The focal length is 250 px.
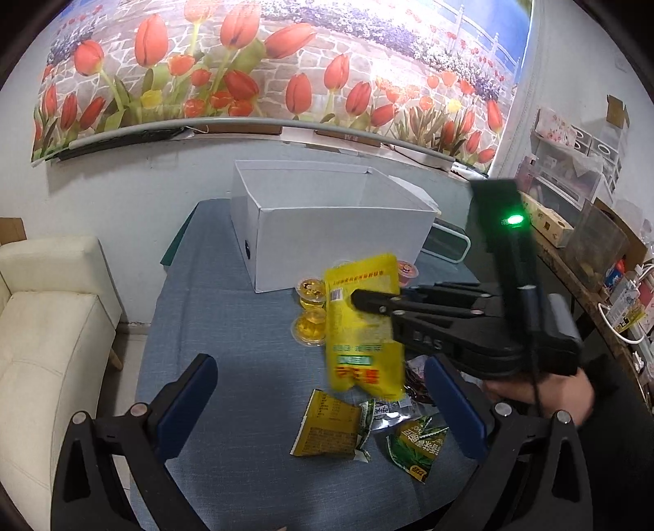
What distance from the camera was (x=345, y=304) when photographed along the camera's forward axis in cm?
23.8

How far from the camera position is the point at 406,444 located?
6.87 inches

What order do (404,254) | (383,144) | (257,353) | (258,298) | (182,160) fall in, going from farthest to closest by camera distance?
(383,144), (182,160), (404,254), (258,298), (257,353)

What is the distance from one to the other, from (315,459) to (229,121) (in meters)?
0.589

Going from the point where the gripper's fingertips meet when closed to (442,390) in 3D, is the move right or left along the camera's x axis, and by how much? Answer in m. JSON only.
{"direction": "right", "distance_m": 0.050}

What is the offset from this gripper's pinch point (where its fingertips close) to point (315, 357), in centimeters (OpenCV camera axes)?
(-0.7, 4.7, 13.4)

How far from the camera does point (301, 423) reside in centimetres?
20.5

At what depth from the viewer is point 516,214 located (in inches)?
3.64

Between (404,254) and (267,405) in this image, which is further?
(404,254)

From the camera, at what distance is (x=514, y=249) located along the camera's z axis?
3.83 inches

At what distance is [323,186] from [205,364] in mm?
447

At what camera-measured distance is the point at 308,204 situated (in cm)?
49.0

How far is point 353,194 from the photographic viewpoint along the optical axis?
0.520 m

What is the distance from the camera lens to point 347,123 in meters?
0.520

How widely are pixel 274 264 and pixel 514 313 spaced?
0.832 ft

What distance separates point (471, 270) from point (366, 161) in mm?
742

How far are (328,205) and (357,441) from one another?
0.444 meters

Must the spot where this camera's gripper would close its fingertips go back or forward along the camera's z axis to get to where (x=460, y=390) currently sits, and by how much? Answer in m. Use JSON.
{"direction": "back", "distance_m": 0.054}

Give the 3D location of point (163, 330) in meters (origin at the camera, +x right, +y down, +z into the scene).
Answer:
(-0.181, 0.055, 0.242)

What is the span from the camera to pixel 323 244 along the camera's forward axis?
1.016 feet

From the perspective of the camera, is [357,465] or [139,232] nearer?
[357,465]

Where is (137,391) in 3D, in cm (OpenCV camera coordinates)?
(-18.6, 11.0, 18.5)

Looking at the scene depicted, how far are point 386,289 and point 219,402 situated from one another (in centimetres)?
18.6

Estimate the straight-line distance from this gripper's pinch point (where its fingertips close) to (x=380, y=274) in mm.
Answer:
114

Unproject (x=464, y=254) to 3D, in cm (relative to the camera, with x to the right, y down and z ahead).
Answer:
(30.5, -6.0, 47.7)

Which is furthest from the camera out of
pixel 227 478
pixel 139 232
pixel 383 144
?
pixel 383 144

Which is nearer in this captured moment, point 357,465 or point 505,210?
point 505,210
